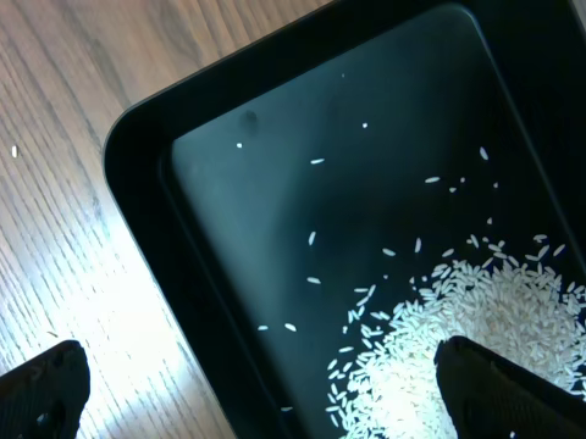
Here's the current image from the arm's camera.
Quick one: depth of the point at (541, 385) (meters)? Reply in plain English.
0.069 meters, roughly.

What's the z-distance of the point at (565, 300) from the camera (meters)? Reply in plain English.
I'd say 0.200 meters.

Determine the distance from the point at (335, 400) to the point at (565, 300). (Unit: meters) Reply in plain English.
I get 0.121 meters.

